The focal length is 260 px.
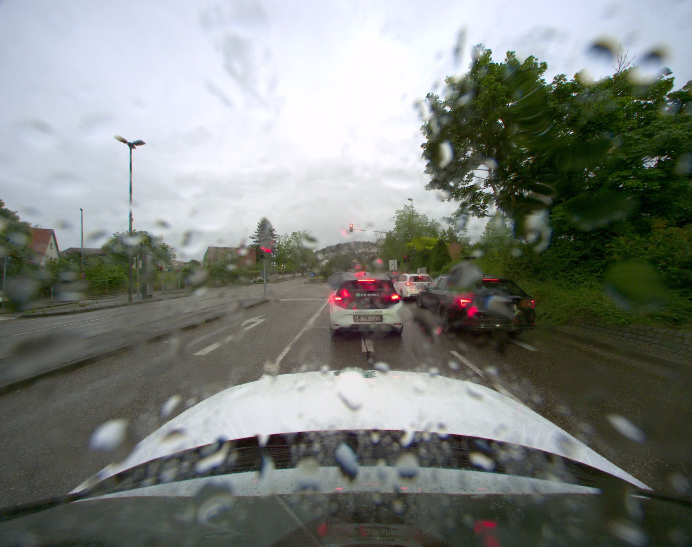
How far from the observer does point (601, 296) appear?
6.44m

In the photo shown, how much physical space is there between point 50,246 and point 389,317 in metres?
62.7

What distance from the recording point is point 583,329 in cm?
629

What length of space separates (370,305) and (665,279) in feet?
23.3

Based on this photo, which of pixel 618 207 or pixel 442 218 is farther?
pixel 442 218

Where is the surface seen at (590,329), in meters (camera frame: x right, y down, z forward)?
(5.66, 1.35, 6.13)

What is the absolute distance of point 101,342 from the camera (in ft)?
18.0

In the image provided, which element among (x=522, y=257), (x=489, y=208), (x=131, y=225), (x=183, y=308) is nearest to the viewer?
(x=522, y=257)

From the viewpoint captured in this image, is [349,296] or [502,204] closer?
[349,296]

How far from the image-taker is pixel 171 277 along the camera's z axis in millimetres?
44910

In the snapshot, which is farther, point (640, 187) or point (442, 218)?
point (442, 218)

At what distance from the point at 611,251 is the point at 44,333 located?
16558 mm

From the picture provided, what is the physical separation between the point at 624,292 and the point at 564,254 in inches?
101

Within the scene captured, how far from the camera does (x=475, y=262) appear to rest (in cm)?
2124

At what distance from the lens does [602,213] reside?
791 cm

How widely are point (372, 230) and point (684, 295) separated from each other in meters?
24.8

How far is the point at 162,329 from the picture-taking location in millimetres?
6637

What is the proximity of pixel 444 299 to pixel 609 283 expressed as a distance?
5556 mm

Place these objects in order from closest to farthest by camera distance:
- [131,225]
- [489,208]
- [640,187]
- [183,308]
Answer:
[640,187] → [183,308] → [489,208] → [131,225]

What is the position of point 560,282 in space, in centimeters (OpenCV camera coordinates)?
(625, 32, 771)

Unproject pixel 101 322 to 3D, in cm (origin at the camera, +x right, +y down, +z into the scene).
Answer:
(-863, 173, 895)

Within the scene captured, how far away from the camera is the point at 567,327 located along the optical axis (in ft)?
21.6

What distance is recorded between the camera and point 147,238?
2781 inches
